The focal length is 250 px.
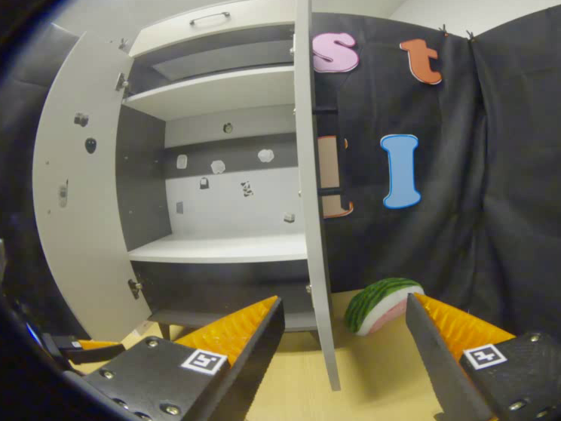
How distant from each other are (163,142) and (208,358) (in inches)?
31.36

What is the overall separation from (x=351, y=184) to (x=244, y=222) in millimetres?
389

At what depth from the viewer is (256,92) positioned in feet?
1.824

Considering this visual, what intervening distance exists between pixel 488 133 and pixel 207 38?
1132mm

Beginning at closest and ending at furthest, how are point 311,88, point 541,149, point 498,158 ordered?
1. point 311,88
2. point 541,149
3. point 498,158

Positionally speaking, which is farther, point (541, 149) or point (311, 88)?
point (541, 149)

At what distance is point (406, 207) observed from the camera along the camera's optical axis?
0.804 meters

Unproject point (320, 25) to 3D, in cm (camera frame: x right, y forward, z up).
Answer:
(9.7, 70.4, 85.6)

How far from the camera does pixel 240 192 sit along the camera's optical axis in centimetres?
72.7

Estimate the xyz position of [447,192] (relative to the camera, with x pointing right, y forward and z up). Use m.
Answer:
(0.639, 0.766, 0.074)

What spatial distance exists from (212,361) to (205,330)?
36mm

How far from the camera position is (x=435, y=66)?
0.695 meters

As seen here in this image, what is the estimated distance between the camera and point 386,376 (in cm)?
42.0

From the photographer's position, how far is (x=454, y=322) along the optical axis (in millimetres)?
86

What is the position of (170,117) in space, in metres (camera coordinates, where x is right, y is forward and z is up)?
(-0.377, 0.671, 0.324)

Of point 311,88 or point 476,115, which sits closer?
point 311,88

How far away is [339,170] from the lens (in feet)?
2.569

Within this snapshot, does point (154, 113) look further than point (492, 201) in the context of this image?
No

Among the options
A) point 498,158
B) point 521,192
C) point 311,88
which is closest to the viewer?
point 311,88

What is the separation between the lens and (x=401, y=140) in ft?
2.500

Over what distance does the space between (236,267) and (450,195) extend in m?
0.859

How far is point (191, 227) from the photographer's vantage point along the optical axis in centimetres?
75.7

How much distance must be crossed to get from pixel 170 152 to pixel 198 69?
32.0 centimetres
